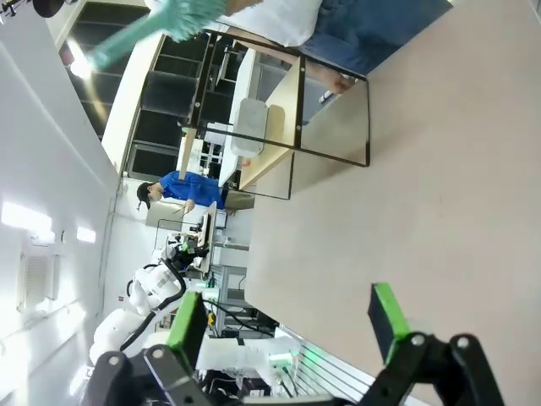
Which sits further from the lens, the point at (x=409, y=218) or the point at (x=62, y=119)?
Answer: point at (x=62, y=119)
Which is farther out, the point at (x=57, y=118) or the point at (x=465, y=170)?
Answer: point at (x=57, y=118)
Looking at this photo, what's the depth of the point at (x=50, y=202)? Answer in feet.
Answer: 8.9
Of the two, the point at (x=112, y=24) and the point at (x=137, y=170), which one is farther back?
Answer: point at (x=137, y=170)
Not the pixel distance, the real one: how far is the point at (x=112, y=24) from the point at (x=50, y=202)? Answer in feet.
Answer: 12.2
